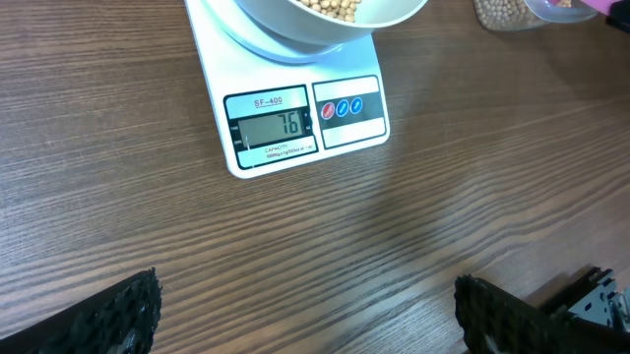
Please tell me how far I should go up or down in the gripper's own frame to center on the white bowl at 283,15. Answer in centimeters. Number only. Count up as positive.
7.6
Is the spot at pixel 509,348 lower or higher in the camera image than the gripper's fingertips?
Lower.
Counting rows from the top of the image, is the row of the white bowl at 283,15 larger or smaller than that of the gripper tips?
Smaller.
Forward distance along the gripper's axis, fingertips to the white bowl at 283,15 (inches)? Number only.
5.4
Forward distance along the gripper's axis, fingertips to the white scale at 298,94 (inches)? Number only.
7.3
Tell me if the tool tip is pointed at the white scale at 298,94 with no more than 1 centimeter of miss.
No.
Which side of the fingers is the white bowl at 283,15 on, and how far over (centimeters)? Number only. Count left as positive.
1.9
